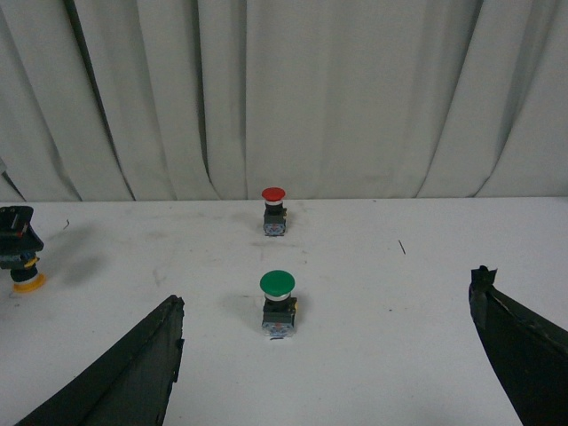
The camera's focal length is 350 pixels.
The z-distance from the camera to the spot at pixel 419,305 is 455 mm.
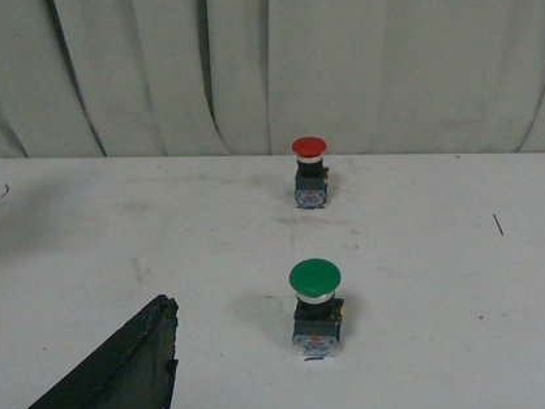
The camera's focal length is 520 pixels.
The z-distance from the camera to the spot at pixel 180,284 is 504 mm.
